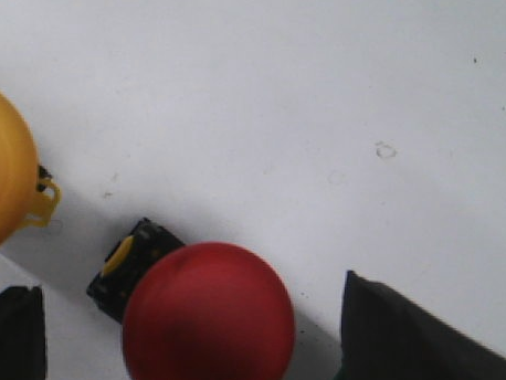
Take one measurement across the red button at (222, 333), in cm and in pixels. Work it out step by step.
True span ≈ 3.8 cm
Opposite edges: (123, 333), (294, 333)
Span in the image = 294 - 123 = 171 px
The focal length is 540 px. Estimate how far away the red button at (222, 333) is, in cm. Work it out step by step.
Depth = focal length * true span / span in the image = 540 * 3.8 / 171 = 12.0 cm
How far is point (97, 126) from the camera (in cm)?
18.5
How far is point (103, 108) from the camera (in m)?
0.186
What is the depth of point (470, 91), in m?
0.226
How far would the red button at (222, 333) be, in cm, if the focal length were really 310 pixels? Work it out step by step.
Depth = focal length * true span / span in the image = 310 * 3.8 / 171 = 6.9 cm
